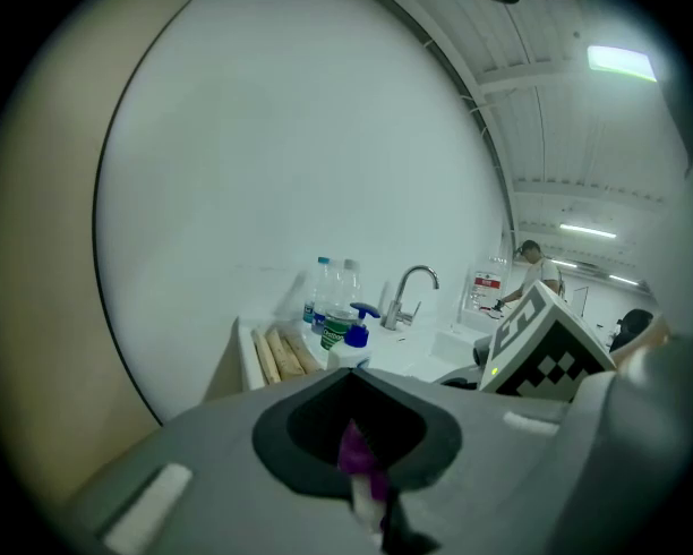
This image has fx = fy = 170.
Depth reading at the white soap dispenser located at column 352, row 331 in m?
0.220m
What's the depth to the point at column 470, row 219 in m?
1.122m
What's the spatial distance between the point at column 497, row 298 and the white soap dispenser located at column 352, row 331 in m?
1.403m
